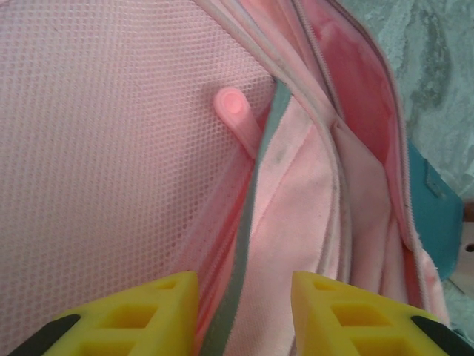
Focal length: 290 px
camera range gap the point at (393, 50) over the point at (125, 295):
193 mm
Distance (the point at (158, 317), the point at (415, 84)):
307 mm
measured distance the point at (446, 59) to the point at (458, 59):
26 mm
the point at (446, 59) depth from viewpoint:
307 mm
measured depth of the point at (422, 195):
230 mm
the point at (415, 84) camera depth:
276 mm
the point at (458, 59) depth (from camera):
319 mm
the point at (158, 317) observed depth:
64 mm
